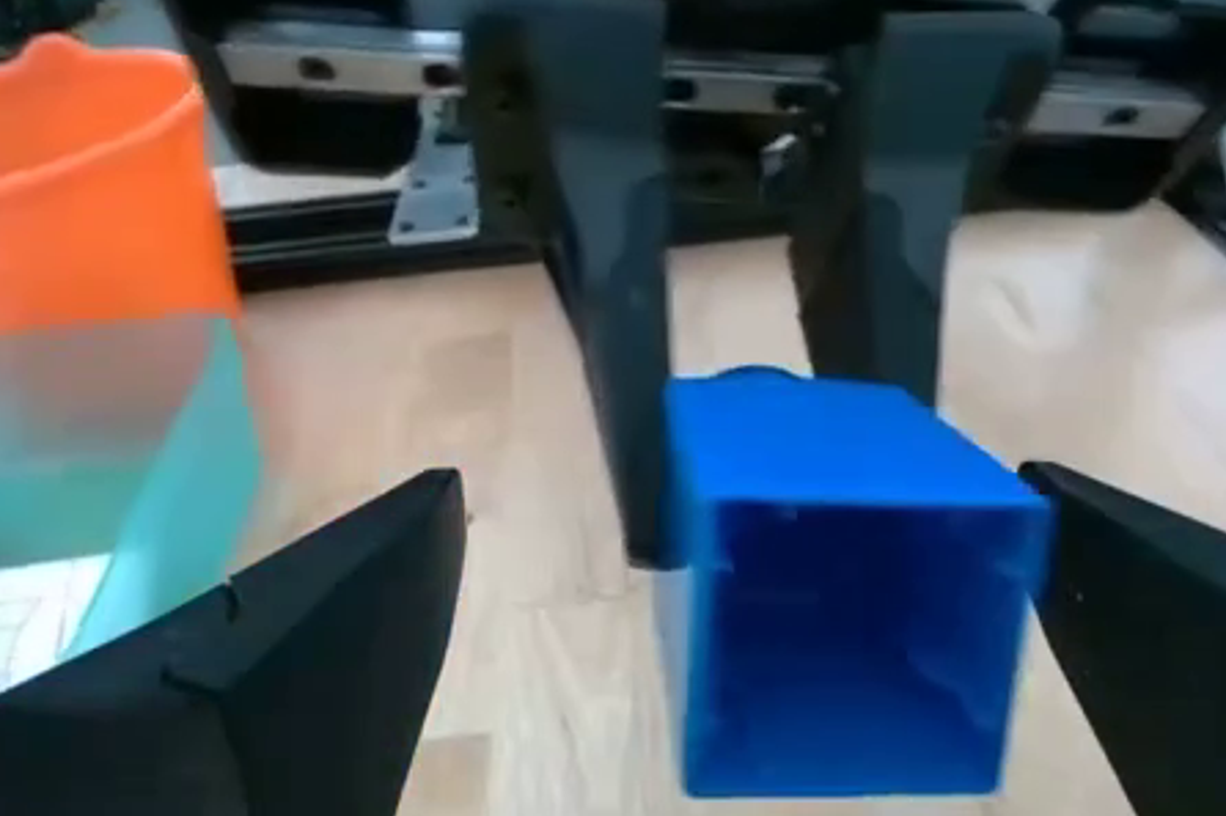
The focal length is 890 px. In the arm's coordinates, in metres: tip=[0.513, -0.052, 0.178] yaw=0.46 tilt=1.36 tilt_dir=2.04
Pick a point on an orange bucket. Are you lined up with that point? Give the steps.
Orange bucket: pixel (48, 237)
Where the gripper would land, going straight down: (733, 494)
Error right in the picture ≈ -0.242 m
Error up in the picture ≈ 0.219 m
Picture right, in the arm's axes = (cos(yaw), sin(yaw)) = (cos(0.46), sin(0.46)) = (0.896, 0.444)
Picture up, in the arm's axes = (-sin(yaw), cos(yaw)) = (-0.444, 0.896)
Move = error right × picture right + error up × picture up = -0.242 × (0.896, 0.444) + 0.219 × (-0.444, 0.896) = (-0.314, 0.089) m
Target = tip + move = (0.513, -0.052) + (-0.314, 0.089) = (0.199, 0.037) m
Length of the move = √((-0.314)² + 0.089²) = 0.326 m
Lined up (within 0.02 m)? 0.326 ≥ 0.02, so no
